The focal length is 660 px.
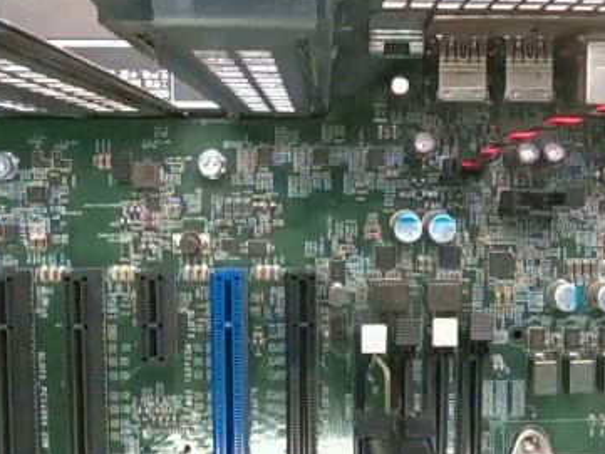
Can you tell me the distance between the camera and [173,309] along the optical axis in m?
0.190

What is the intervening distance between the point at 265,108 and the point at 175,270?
5.6 cm

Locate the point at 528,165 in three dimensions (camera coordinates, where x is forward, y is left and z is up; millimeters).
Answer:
(178, -63, 17)

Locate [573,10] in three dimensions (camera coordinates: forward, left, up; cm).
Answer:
(14.3, -6.1, 4.9)

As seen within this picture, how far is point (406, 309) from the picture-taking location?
0.184m

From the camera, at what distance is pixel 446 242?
0.188m

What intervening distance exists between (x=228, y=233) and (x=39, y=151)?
0.191ft

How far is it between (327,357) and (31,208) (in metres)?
0.095

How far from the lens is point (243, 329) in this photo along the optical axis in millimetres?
188

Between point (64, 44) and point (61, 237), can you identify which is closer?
point (64, 44)

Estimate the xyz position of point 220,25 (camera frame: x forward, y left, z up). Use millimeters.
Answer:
(80, 10, 24)

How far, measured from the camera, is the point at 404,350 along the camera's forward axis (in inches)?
7.17

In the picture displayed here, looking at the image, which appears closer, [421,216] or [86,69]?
[86,69]

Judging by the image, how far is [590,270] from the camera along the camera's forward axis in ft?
0.614

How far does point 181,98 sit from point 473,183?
0.277 ft

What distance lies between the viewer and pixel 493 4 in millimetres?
139

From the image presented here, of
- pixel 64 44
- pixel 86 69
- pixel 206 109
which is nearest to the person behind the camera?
pixel 64 44

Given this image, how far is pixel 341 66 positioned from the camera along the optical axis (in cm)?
17.5

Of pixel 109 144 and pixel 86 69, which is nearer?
pixel 86 69

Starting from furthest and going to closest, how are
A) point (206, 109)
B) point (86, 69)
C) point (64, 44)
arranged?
1. point (206, 109)
2. point (86, 69)
3. point (64, 44)

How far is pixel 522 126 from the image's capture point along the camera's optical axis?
0.185m

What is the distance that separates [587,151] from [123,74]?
0.131 meters

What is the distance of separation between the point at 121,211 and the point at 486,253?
0.347ft
